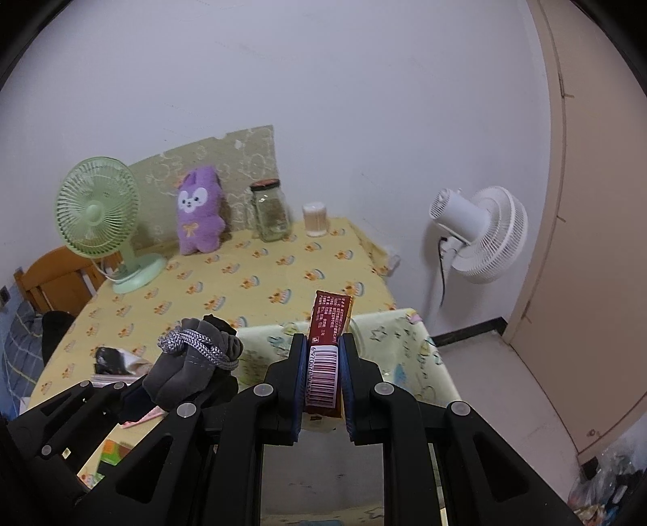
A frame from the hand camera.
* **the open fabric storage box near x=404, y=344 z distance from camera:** 202 mm
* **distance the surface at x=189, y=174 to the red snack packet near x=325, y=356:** 640 mm
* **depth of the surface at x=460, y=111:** 541 mm
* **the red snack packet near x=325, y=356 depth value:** 111 mm
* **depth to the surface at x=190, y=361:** 106 mm
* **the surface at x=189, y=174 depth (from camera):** 550 mm
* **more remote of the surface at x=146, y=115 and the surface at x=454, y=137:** the surface at x=454, y=137
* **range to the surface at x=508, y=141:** 585 mm
